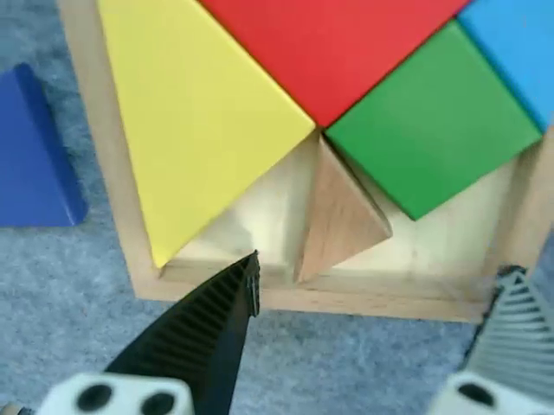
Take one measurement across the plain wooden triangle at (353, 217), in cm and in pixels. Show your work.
Physical size ≈ 2.2 cm
Edges: (308, 209), (389, 224)
Size in the image = sqrt((389 - 308)^2 + (224 - 209)^2) = 82 px
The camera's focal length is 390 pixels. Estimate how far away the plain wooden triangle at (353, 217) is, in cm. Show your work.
Depth = focal length * physical size / size in the image = 390 * 2.2 / 82 = 10.5 cm
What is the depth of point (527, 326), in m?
0.095
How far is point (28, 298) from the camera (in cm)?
15.1
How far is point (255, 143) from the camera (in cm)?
9.7
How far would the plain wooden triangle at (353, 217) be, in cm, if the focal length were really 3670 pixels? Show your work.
Depth = focal length * physical size / size in the image = 3670 * 2.2 / 82 = 98.5 cm
